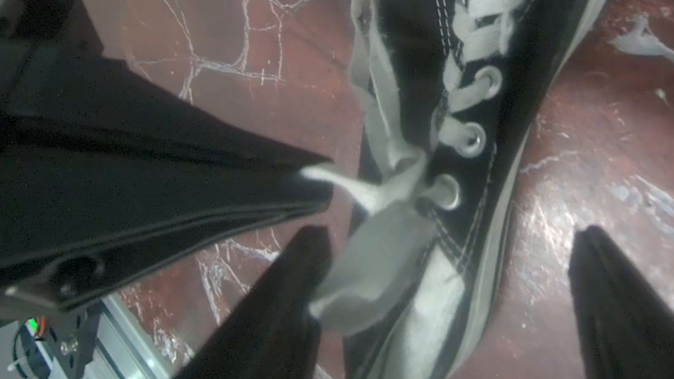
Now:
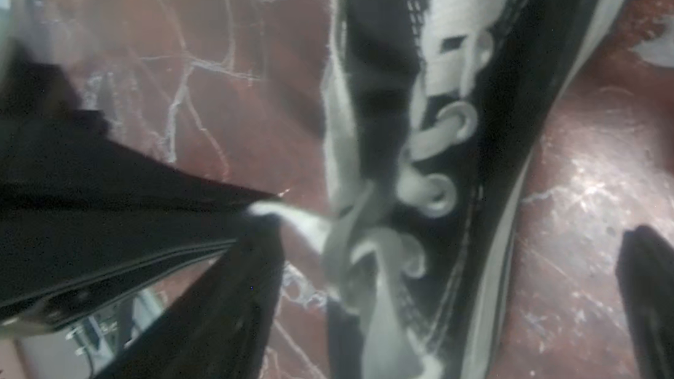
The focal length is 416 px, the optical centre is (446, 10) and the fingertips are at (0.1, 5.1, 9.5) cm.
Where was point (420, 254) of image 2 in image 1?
[456, 189]
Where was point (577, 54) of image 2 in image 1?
[573, 37]
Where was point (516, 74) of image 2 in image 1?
[529, 50]
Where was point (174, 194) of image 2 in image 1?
[213, 145]
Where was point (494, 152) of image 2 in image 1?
[508, 116]
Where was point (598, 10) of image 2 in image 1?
[589, 4]
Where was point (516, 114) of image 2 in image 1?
[528, 83]
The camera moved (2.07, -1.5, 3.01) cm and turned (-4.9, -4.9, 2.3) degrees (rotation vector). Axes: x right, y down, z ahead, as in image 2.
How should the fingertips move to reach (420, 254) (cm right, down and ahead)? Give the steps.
Match in image 1: (456, 189)
Lens distortion: small
Without the rotation = (456, 189) rotated by (4.9, 4.9, -2.3) degrees = (497, 148)
Disparity in y = 148 - 254 = -106 px
Pixels from centre = 148 - 10 = 138 px
Depth = (focal length * move down - pixels from centre * move ahead) / disparity = (416 * (-1.5) - 138 * 3.01) / (-106) = (-624 - 415.38) / (-106) = -1039.38 / (-106) = 9.8 cm
Right of the camera ≈ -0.6 cm
Down from the camera ≈ 5.4 cm
Offset = (right, down, depth) - fingertips = (-0.6, 5.4, 9.8) - (0.1, 5.1, 9.5) = (-0.7, 0.3, 0.3) cm
Between the fingers? yes
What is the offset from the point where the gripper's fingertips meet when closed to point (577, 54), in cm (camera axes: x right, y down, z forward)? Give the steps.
Match in image 1: (573, 37)
Lens distortion: small
Without the rotation = (573, 37) rotated by (4.9, 4.9, -2.3) degrees = (613, -4)
Disparity in y = -4 - 54 = -58 px
Pixels from centre = -4 - 10 = -14 px
Depth = (focal length * move down - pixels from centre * move ahead) / disparity = (416 * (-1.5) - (-14) * 3.01) / (-58) = (-624 - (-42.14)) / (-58) = -581.86 / (-58) = 10.0 cm
Right of the camera = (x - centre x) * depth / focal length = (577 - 446) * 10.0 / 416 = 3.1 cm
Down from the camera = (y - centre y) * depth / focal length = (54 - 10) * 10.0 / 416 = 1.1 cm
Offset = (right, down, depth) - fingertips = (3.1, 1.1, 10.0) - (0.1, 5.1, 9.5) = (3.0, -4.0, 0.5) cm
Between the fingers? no
